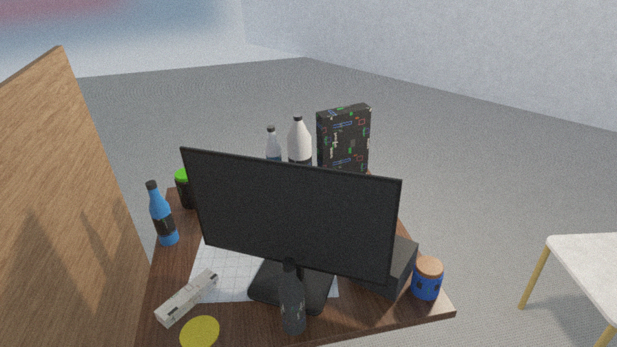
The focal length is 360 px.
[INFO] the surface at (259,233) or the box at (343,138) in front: surface at (259,233)
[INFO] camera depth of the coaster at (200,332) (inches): 36
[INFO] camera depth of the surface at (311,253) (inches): 37
